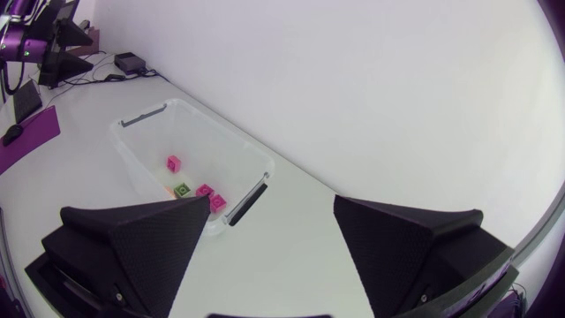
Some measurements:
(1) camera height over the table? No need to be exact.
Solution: The camera is at 40 cm.
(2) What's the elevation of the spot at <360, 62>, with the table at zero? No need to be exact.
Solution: Its height is 38 cm.
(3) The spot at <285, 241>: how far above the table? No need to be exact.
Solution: Its height is 0 cm.
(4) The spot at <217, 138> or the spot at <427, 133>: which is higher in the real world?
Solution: It's the spot at <427, 133>.
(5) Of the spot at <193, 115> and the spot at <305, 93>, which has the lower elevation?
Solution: The spot at <193, 115> is lower.
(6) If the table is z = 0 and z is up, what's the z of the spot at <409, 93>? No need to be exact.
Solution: It's 38 cm up.
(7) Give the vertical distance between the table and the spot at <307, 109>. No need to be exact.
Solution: Its height is 19 cm.
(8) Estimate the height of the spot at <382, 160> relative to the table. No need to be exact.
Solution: Its height is 18 cm.
